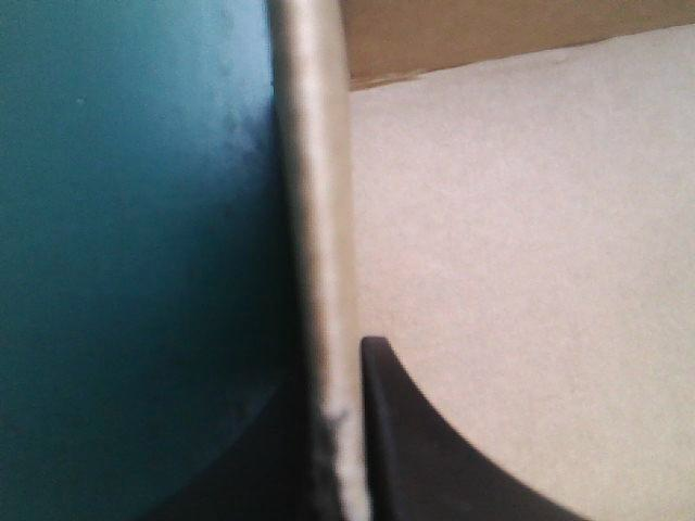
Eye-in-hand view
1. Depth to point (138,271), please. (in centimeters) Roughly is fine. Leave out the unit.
13
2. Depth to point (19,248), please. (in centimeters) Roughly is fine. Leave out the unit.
13
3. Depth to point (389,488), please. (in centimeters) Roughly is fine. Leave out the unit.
6
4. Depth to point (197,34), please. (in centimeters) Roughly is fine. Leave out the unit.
13
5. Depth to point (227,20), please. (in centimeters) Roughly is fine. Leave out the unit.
13
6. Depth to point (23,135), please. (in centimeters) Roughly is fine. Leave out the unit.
12
